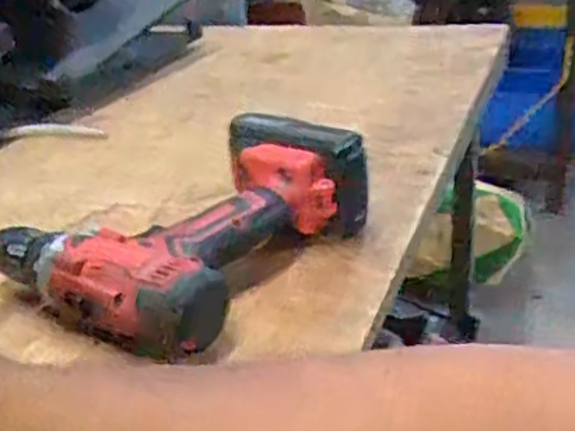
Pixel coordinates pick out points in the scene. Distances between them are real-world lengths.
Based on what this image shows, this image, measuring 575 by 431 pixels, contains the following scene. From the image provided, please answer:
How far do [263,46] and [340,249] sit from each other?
2.074 ft

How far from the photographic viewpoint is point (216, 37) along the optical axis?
3.688ft

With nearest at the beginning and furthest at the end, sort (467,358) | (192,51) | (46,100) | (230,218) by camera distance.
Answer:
1. (467,358)
2. (230,218)
3. (46,100)
4. (192,51)

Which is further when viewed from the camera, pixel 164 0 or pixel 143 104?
pixel 164 0

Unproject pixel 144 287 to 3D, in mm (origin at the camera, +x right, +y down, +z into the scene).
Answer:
(-77, 39, 416)

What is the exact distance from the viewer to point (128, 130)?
2.673 feet

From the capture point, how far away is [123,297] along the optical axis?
16.62 inches

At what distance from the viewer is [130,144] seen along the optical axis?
802 millimetres

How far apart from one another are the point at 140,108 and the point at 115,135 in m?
0.05

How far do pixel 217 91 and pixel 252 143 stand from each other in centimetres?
43.3

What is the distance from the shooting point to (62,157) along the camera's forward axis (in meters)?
0.75

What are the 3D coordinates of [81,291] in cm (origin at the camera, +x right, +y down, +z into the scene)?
(-11.7, 4.3, 44.0)

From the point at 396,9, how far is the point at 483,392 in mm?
1745

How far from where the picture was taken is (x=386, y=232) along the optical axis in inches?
21.64

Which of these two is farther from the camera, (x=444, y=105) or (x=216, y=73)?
(x=216, y=73)

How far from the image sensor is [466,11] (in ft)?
7.36

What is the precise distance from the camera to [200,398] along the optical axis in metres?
0.33

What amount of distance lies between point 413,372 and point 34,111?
0.59 metres

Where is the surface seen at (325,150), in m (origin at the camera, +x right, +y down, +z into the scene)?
(0.025, -0.043, 0.514)

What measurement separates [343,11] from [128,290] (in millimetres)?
1845

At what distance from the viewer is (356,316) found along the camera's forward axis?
18.36 inches

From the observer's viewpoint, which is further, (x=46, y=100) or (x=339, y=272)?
(x=46, y=100)

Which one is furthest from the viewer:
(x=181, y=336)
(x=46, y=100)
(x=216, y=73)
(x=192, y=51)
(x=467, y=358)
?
(x=192, y=51)
